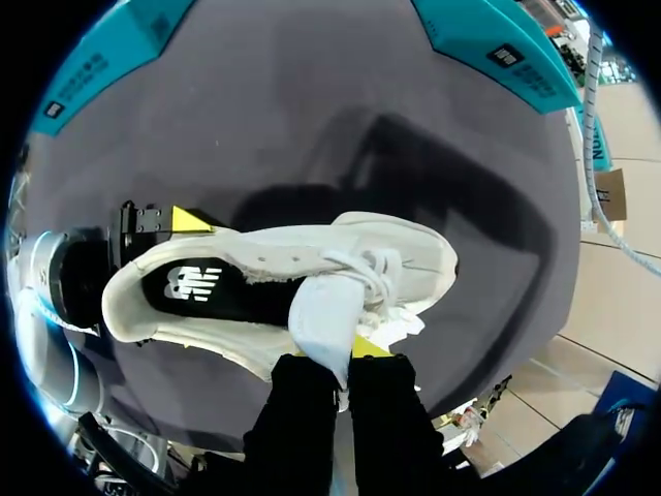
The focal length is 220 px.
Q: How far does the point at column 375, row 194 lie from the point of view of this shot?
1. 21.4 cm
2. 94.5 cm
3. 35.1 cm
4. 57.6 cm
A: 1. 21.4 cm
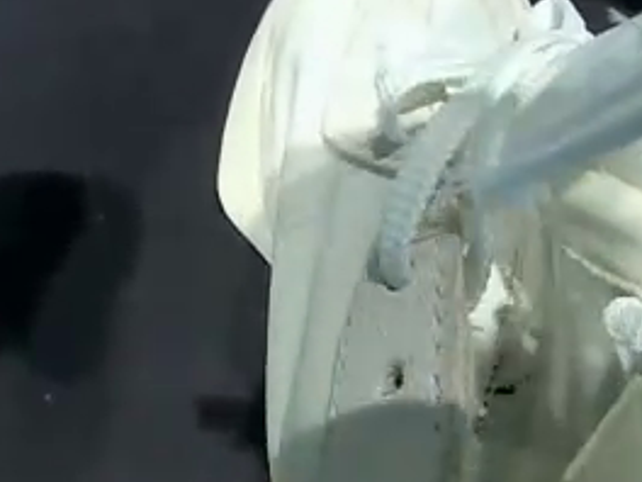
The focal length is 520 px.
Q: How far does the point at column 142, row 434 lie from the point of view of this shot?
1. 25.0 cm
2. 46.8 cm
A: 1. 25.0 cm
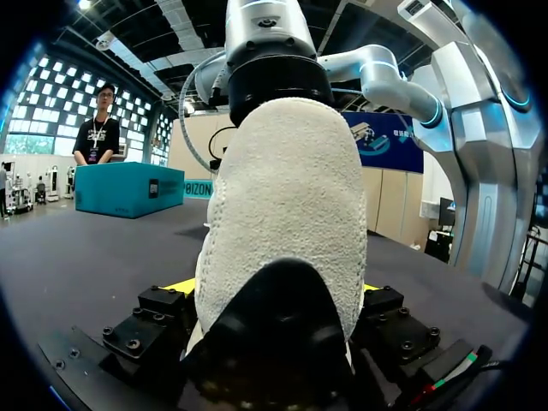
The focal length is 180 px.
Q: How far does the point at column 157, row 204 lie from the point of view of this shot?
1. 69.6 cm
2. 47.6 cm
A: 2. 47.6 cm
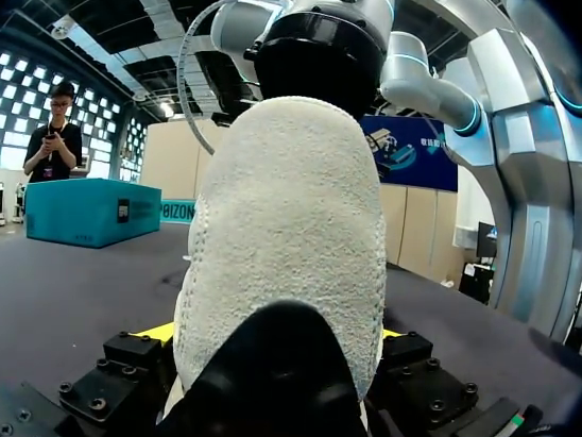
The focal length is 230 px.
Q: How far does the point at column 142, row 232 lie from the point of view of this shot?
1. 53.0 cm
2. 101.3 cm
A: 1. 53.0 cm
